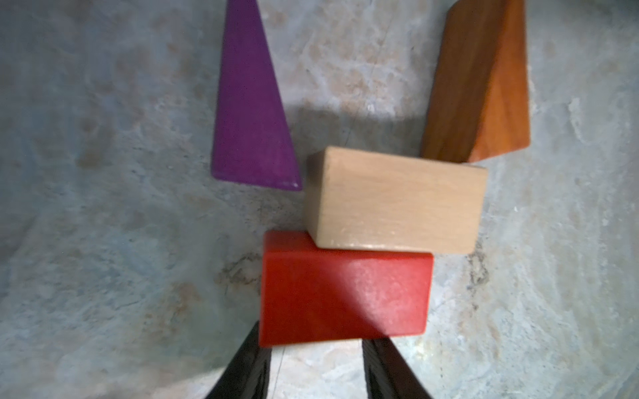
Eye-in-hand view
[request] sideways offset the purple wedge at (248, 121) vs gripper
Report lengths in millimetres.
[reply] 19 mm left, approximately.
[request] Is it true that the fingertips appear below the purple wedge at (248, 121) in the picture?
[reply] Yes.
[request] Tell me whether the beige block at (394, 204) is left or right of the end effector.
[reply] Right, no doubt.
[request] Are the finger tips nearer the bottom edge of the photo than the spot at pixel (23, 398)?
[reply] No.
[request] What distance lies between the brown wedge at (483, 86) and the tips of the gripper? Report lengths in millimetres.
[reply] 106 mm away.
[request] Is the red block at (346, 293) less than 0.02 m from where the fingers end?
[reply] No.
